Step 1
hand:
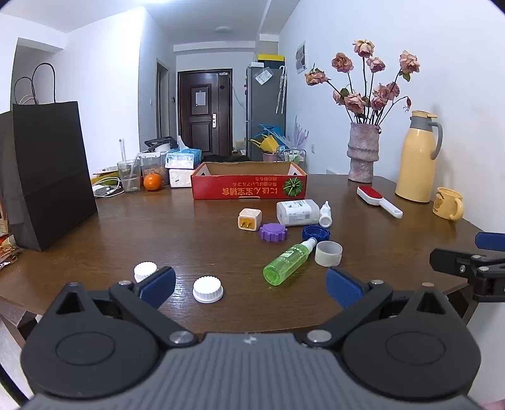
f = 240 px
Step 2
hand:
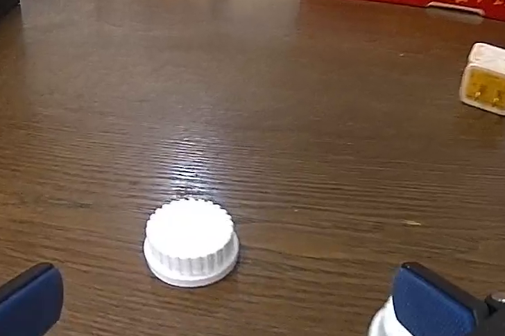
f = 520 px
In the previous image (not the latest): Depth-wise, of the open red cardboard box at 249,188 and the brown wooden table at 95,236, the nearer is the brown wooden table.
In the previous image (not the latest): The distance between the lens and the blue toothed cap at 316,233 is 44.1 centimeters.
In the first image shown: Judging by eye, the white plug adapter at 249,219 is 47.9 centimeters from the camera.
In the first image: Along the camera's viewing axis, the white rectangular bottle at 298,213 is 49.1 centimeters out.
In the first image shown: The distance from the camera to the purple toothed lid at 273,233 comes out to 44.5 centimeters.
